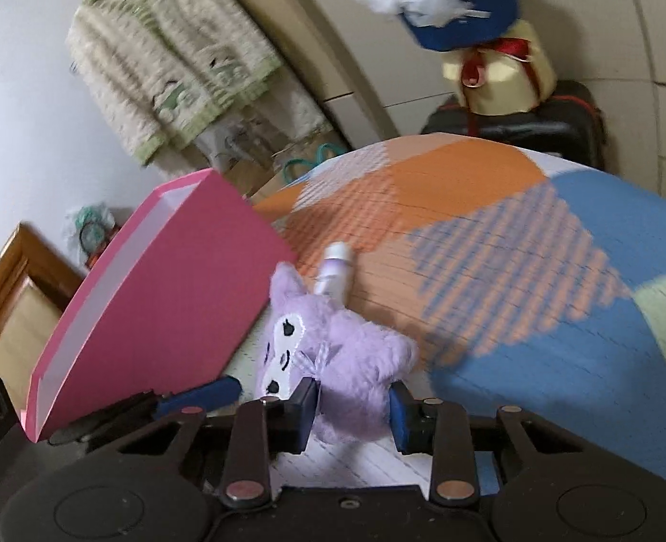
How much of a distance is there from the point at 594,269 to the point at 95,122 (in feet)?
5.634

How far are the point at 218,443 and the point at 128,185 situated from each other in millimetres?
1637

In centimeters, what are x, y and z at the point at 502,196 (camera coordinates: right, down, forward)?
(12.4, -5.8, 24.0)

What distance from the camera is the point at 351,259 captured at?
0.890ft

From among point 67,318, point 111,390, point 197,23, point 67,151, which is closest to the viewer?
point 111,390

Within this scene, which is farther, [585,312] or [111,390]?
[111,390]

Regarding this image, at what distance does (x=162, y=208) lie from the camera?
40.9 centimetres

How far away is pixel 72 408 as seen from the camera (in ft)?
0.627

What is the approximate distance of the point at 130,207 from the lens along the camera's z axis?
1417 millimetres

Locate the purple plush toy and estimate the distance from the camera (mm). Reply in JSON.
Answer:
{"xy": [344, 366], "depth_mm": 133}

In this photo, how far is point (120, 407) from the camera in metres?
0.187

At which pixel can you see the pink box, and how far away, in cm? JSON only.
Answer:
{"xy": [163, 304], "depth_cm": 23.7}

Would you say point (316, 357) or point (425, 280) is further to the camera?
point (425, 280)

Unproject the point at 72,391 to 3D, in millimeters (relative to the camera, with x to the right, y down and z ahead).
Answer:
(-186, 79, 191)

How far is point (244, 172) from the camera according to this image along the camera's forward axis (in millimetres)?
1505

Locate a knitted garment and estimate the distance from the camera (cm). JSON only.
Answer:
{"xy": [167, 59], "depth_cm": 81.9}

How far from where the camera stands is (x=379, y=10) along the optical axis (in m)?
0.433

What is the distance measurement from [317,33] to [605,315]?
111.1 cm

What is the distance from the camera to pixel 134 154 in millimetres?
878

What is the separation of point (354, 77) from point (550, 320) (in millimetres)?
1103
